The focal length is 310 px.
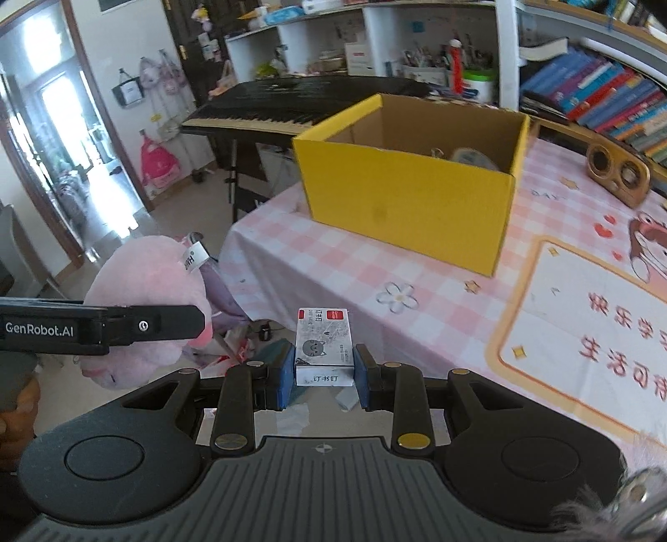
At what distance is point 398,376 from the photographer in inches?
3.54

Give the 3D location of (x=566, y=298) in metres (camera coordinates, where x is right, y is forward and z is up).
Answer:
(0.255, 0.251, -0.022)

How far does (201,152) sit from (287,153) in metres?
1.45

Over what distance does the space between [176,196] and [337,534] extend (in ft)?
8.88

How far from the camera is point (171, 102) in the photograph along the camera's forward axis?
196.4 cm

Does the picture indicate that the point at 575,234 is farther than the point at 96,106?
No

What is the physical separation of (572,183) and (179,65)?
2.60 meters

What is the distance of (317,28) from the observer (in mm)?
948

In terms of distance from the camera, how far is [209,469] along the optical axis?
4.7cm

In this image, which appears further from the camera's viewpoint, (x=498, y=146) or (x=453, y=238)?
(x=498, y=146)

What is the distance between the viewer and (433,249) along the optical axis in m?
0.32

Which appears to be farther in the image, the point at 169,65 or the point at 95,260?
the point at 95,260

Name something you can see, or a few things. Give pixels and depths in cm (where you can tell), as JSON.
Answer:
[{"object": "pink checked tablecloth", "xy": [316, 267], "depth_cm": 34.8}, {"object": "open yellow cardboard box", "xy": [412, 200], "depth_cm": 28.7}, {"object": "wooden radio", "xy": [616, 173]}, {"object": "printed desk mat", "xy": [591, 329]}]

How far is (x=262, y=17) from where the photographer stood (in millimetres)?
894

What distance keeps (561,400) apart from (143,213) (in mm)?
2797

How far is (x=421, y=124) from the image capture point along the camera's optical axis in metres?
0.42

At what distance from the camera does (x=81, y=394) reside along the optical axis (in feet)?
3.86

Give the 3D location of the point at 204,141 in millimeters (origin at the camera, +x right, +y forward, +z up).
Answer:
(-994, 2328, 1149)
